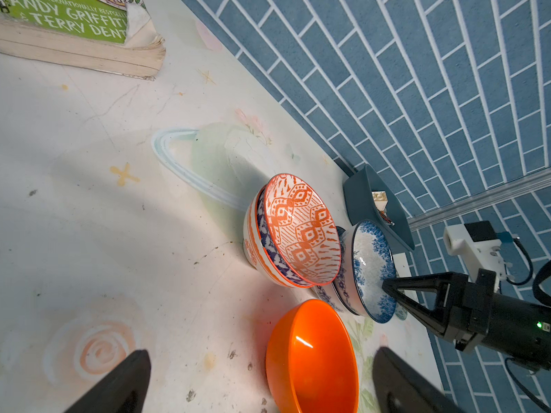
[request] Gripper pointing at the orange-white patterned bowl at 301,229 with under 40 mm of offset from its axis? Yes or no?
[reply] No
[request] How far to the side of the end effector does the outer orange-white bowl at 251,248 lie?
[reply] 9 mm left
[request] please estimate depth for the outer orange-white bowl at 251,248
[reply] 228 mm
[request] What is the remaining forward travel for the fingers to reach the orange-white patterned bowl at 301,229?
[reply] 198 mm
